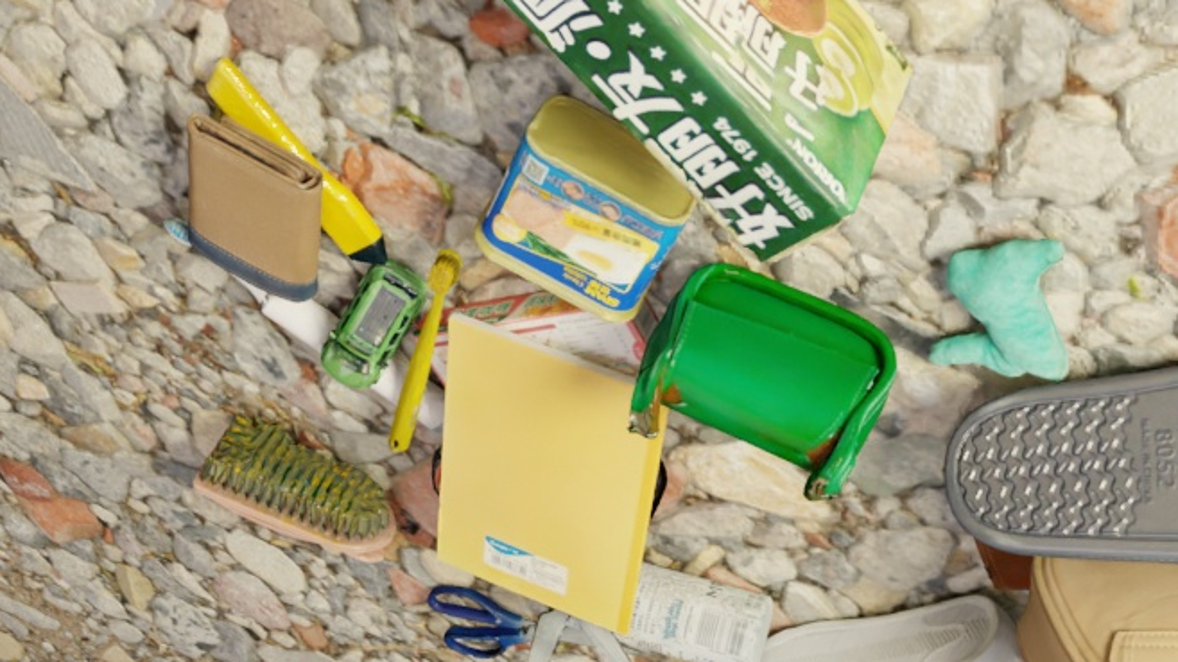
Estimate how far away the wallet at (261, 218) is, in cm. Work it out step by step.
Edges: (194, 116), (311, 298)
Physical size parallel to the image plane ≈ 12.9 cm
Size in the image = √((311 − 194)² + (298 − 116)²) = 216 px
Focal length ≈ 1650 px
Depth = focal length × physical size ÷ size in the image = 1650 × 12.9 ÷ 216 = 98.5 cm
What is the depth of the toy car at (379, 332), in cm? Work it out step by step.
Edges: (406, 267), (341, 383)
Physical size parallel to the image plane ≈ 8.3 cm
Size in the image = √((406 − 341)² + (383 − 267)²) = 133 px
Depth = focal length × physical size ÷ size in the image = 1650 × 8.3 ÷ 133 = 103.0 cm
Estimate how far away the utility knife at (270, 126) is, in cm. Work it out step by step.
Edges: (213, 68), (382, 263)
Physical size parallel to the image plane ≈ 15.2 cm
Size in the image = √((382 − 213)² + (263 − 68)²) = 258 px
Depth = focal length × physical size ÷ size in the image = 1650 × 15.2 ÷ 258 = 97.2 cm
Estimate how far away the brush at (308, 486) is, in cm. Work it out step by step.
Edges: (215, 445), (395, 543)
Physical size parallel to the image plane ≈ 14.8 cm
Size in the image = √((395 − 215)² + (543 − 445)²) = 205 px
Depth = focal length × physical size ÷ size in the image = 1650 × 14.8 ÷ 205 = 119.1 cm
